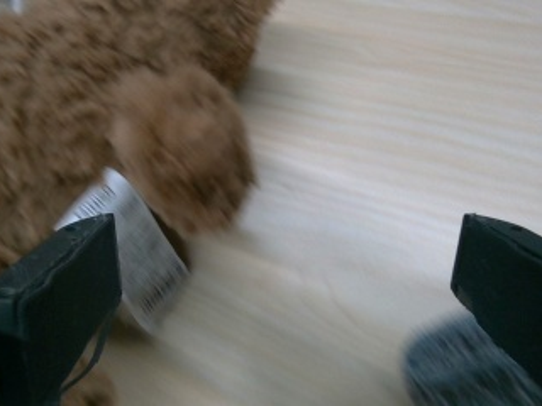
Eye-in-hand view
Of the spot at [403, 249] and the spot at [519, 38], the shallower in depth is the spot at [403, 249].
The distance between the lens and the spot at [414, 154] is 216 mm.
As far as I can tell, the spot at [393, 92] is 242 mm from the camera.
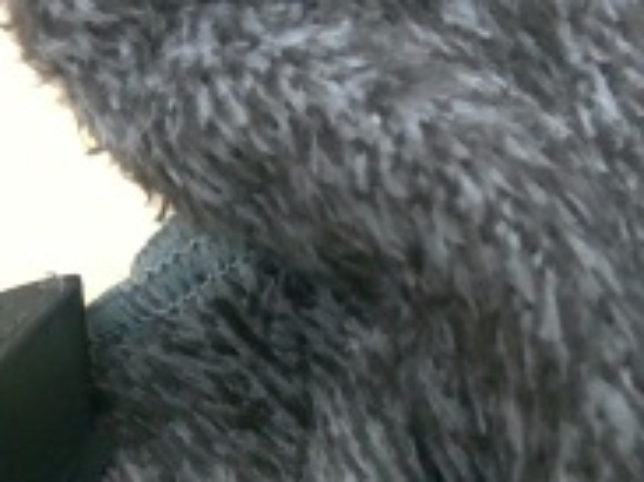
Of the spot at [65, 138] and the spot at [283, 202], the shallower in depth is the spot at [283, 202].
The distance between the lens and the spot at [265, 177] is 68 mm.
As far as I can tell, the spot at [434, 223] is 61 mm from the camera.
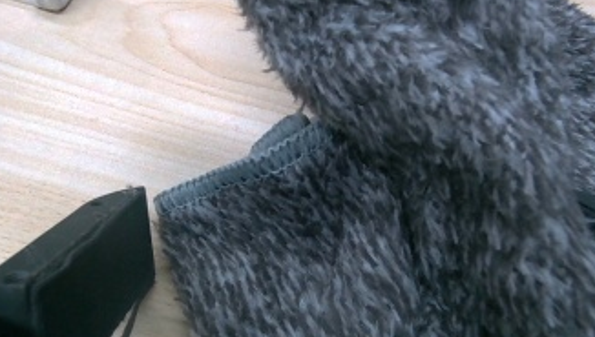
Of the spot at [365, 210] and the spot at [28, 179], the shallower in depth is the spot at [365, 210].
The distance between the lens and the spot at [356, 192] is 84 mm.
As far as I can tell, the spot at [407, 122] is 65 mm from the camera.
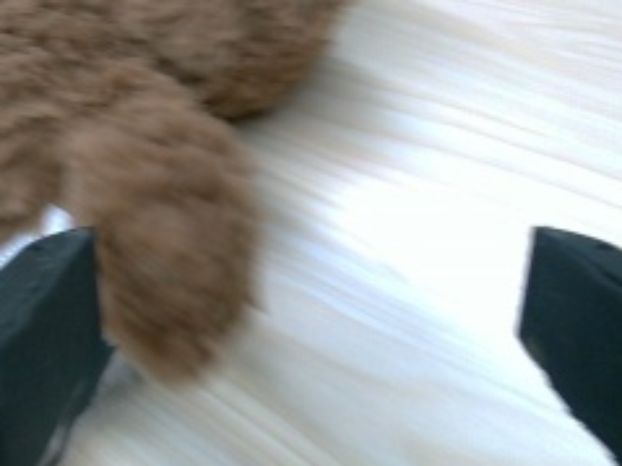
Of the spot at [277, 381] and the spot at [188, 134], the shallower in depth is the spot at [188, 134].
The distance between the lens and the spot at [308, 326] is 193 mm.
As far as I can tell, the spot at [269, 334] is 192 mm from the camera.
